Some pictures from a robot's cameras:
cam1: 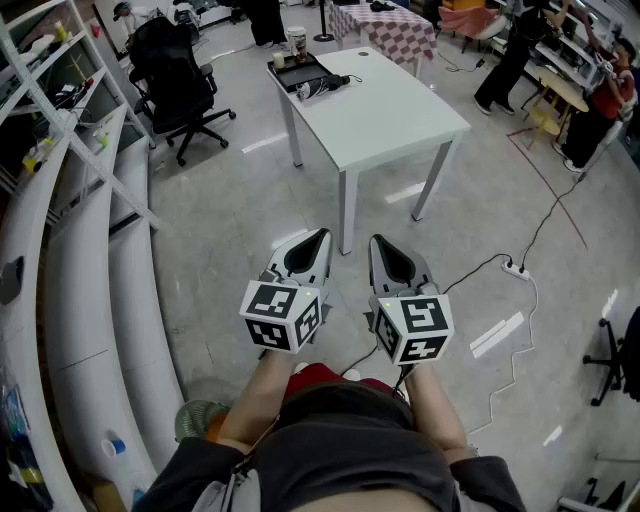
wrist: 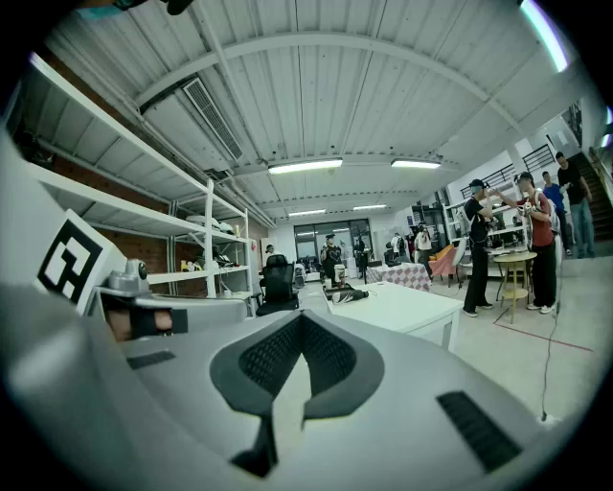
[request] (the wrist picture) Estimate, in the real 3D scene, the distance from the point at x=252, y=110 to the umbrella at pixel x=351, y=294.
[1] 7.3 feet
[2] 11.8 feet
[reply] [1] 7.3 feet
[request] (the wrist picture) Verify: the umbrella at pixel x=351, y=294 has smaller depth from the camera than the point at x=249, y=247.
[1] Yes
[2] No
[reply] [1] Yes
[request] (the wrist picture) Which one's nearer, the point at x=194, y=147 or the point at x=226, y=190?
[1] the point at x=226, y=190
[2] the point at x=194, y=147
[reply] [2] the point at x=194, y=147
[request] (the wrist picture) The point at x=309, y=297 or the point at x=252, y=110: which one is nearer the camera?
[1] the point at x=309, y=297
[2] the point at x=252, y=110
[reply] [2] the point at x=252, y=110
